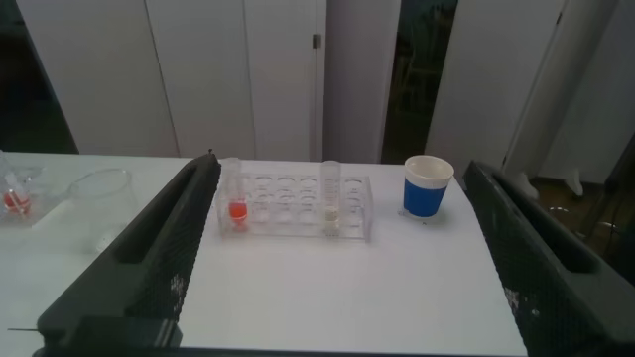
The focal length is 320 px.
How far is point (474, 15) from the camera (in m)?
1.345
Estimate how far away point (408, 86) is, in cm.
285.3
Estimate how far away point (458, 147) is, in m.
1.677
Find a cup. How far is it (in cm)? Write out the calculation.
Pixel: (429, 169)
Endpoints: (427, 217), (430, 156)
Apparent size = √((430 - 427)² + (217 - 156)²) = 61 px
Actual size ≈ 10.3 cm
Distance from the camera = focal length × actual size / apparent size = 320 × 10.3 / 61 = 54.0 cm
